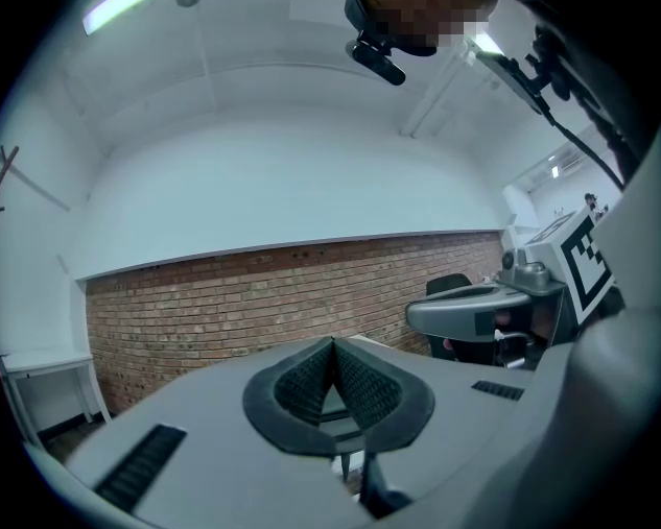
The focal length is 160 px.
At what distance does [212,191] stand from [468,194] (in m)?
2.81

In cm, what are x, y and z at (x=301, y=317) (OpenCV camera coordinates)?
(-18.9, 34.4, 98.4)

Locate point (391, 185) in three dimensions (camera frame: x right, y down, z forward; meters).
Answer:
(0.536, -0.706, 1.263)

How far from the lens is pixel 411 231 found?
1.20m

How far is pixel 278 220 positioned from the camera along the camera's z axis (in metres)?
0.96

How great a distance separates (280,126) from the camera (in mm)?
1146

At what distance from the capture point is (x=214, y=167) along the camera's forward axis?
933 mm

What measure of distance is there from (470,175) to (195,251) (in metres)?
3.46

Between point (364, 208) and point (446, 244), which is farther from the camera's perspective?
point (446, 244)

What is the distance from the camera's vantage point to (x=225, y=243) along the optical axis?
858mm

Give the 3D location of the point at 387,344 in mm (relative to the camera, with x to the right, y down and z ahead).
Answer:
(424, 600, 1065)

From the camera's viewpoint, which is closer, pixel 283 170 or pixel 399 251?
pixel 283 170

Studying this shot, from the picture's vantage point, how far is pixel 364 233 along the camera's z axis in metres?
1.09

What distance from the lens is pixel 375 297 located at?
1125 mm

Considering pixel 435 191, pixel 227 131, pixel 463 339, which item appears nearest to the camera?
pixel 463 339

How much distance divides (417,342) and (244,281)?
1378mm

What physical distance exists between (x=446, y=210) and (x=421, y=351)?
140.4 centimetres

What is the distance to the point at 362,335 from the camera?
1041 millimetres

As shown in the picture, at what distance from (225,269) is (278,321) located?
0.49 meters

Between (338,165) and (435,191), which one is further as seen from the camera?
(435,191)

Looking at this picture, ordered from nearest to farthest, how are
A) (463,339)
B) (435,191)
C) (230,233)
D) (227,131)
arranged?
(463,339)
(230,233)
(227,131)
(435,191)

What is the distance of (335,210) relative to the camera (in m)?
1.07

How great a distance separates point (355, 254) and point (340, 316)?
466 mm
